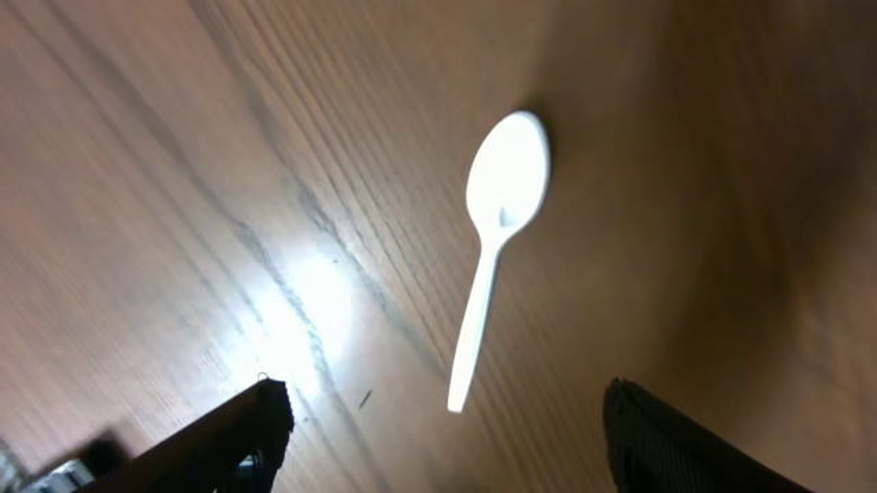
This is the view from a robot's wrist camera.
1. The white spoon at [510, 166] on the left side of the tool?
No.
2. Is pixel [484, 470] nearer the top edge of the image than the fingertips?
No.
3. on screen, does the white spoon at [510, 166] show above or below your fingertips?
Above.
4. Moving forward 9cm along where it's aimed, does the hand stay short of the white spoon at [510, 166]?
Yes.
